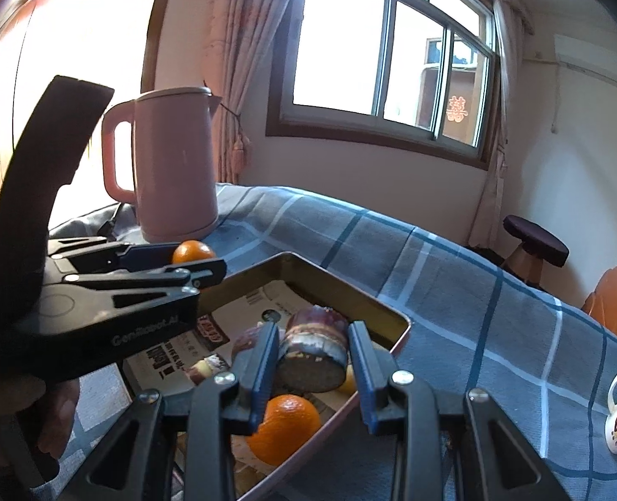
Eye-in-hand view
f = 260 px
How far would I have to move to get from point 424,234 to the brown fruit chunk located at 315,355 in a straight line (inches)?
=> 10.6
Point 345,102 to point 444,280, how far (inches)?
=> 48.8
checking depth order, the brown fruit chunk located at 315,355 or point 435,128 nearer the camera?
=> brown fruit chunk located at 315,355
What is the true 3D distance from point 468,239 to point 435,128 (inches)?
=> 45.7
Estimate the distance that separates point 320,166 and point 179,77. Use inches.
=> 30.9
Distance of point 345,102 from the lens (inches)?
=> 47.1
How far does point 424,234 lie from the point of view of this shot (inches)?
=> 12.4
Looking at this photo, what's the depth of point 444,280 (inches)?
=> 10.7
